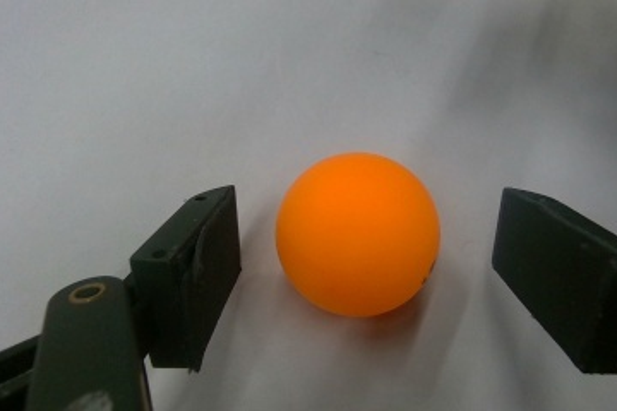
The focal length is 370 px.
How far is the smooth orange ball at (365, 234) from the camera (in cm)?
8.4
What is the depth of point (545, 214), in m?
0.08
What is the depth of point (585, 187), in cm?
13.3
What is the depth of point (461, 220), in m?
0.12
